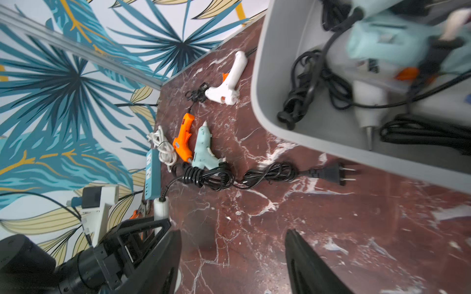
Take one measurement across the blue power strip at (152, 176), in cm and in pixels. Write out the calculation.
Real span ≈ 16.2 cm
Endpoints: (152, 199), (154, 149)
Apparent span = √((154 − 152)² + (199 − 149)²) = 50 px
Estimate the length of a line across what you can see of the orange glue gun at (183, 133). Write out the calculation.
Real span ≈ 11.9 cm
Endpoints: (182, 159), (184, 115)
Apparent span = √((184 − 182)² + (159 − 115)²) = 44 px
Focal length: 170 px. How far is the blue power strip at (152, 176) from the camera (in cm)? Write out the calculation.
Depth = focal length × real span / apparent span = 170 × 16.2 / 50 = 55.1 cm
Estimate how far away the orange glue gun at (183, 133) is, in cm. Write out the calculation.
Depth = focal length × real span / apparent span = 170 × 11.9 / 44 = 46.0 cm
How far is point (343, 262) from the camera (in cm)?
19.6
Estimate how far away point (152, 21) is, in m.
0.458
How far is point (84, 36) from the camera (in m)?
0.543
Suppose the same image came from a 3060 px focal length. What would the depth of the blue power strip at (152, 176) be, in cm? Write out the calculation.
Depth = focal length × real span / apparent span = 3060 × 16.2 / 50 = 991.4 cm
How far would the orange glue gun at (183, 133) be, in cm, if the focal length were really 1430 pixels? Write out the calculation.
Depth = focal length × real span / apparent span = 1430 × 11.9 / 44 = 386.8 cm
